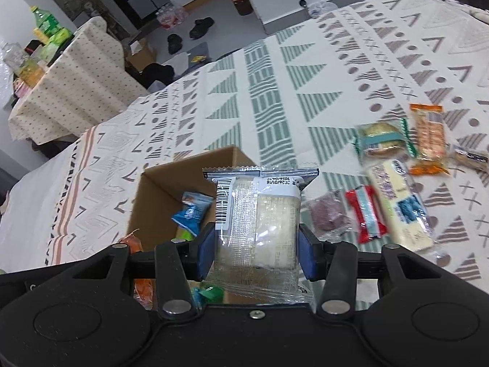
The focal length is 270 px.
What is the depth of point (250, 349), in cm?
4.4
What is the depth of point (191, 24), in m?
2.106
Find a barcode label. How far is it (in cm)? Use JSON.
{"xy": [224, 185], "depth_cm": 14.3}
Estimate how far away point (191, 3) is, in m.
2.312
